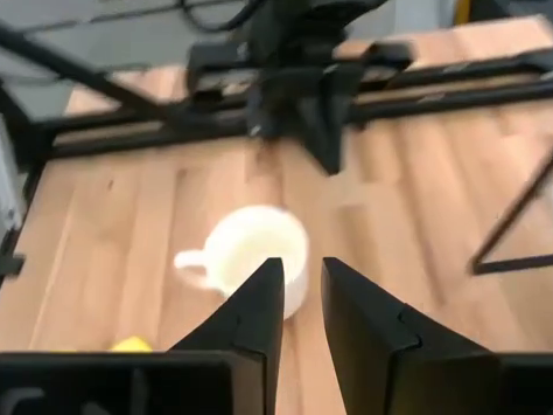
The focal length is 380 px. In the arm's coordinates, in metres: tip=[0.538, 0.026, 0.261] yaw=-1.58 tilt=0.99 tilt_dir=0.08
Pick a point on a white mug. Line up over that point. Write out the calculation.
White mug: pixel (257, 234)
Spot straight below the gripper: (324, 408)
Offset right in the image ≈ -0.047 m
Offset up in the image ≈ 0.125 m
Image right, in the arm's axes = (cos(yaw), sin(yaw)) = (cos(-1.58), sin(-1.58)) = (-0.009, -1.000)
Image up, in the arm's axes = (-sin(yaw), cos(yaw)) = (1.000, -0.009)
Move = offset right × image right + offset up × image up = -0.047 × (-0.009, -1.000) + 0.125 × (1.000, -0.009) = (0.125, 0.046) m
Target = tip + move = (0.538, 0.026) + (0.125, 0.046) = (0.663, 0.072) m
Length of the move = √(0.125² + 0.046²) = 0.133 m
Lined up already (within 0.02 m)? 0.133 ≥ 0.02, so no
